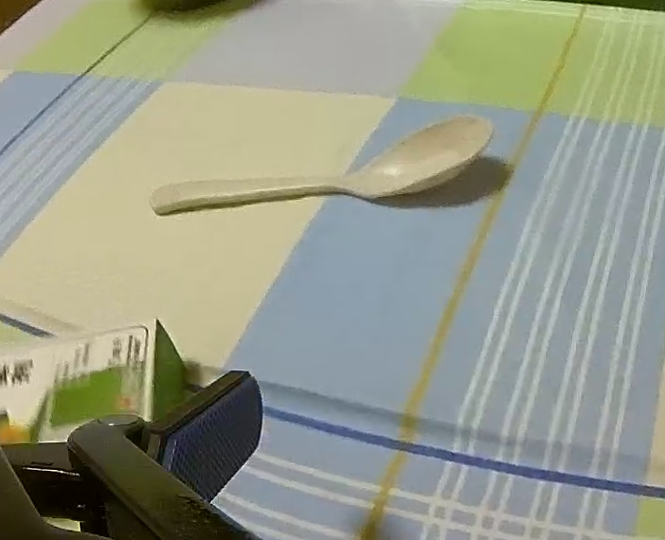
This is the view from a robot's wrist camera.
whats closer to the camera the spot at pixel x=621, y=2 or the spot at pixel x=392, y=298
The spot at pixel x=392, y=298

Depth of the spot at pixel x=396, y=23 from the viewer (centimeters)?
Approximately 39 cm

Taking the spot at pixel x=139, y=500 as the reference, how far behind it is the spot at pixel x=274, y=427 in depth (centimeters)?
Approximately 15 cm

